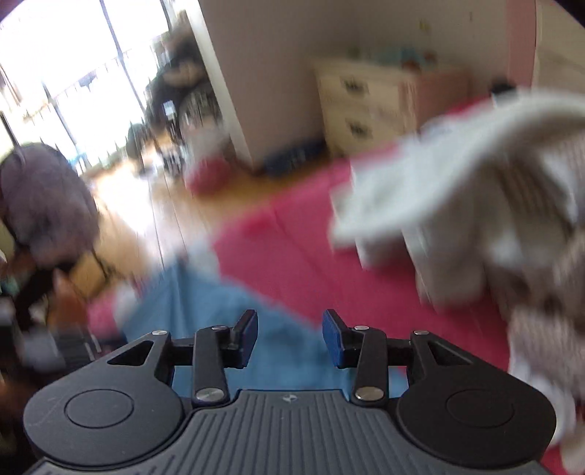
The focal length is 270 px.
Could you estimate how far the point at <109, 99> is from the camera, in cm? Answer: I'd estimate 187.5 cm.
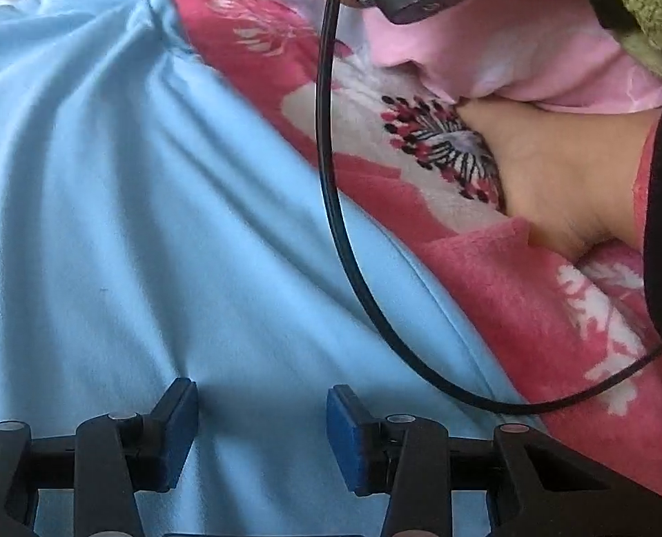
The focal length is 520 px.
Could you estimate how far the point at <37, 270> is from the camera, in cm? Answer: I'd estimate 16.9 cm.
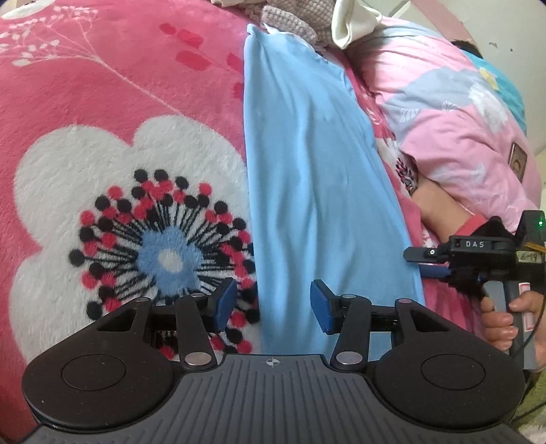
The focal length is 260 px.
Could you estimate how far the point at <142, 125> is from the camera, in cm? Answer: I'd estimate 17.8 cm.
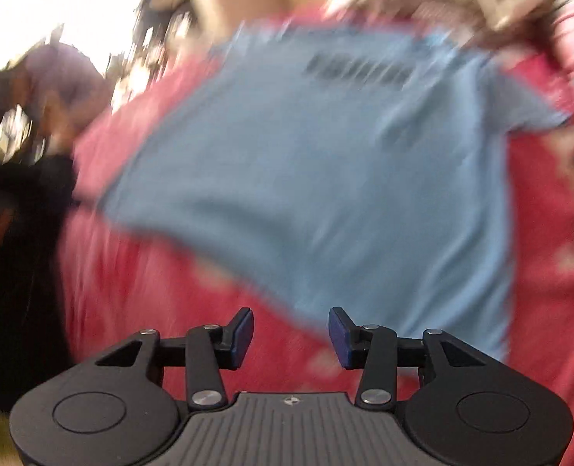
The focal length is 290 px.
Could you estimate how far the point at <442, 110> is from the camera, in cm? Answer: I'd estimate 29.6 cm.
